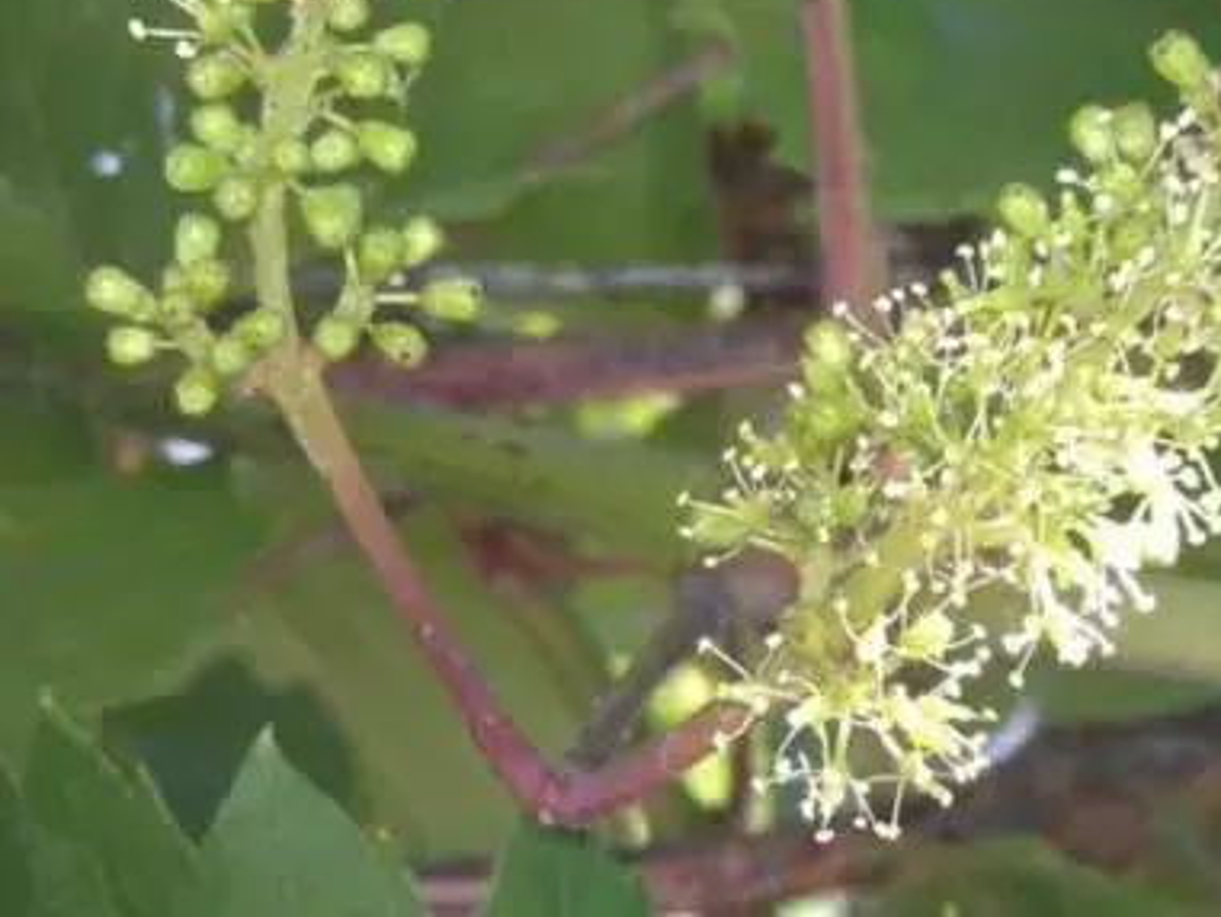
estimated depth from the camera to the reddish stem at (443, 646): 25.5 centimeters
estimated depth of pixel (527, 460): 32.9 centimeters
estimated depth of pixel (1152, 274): 23.3 centimeters
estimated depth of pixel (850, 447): 24.0 centimeters
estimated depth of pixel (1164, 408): 23.4 centimeters
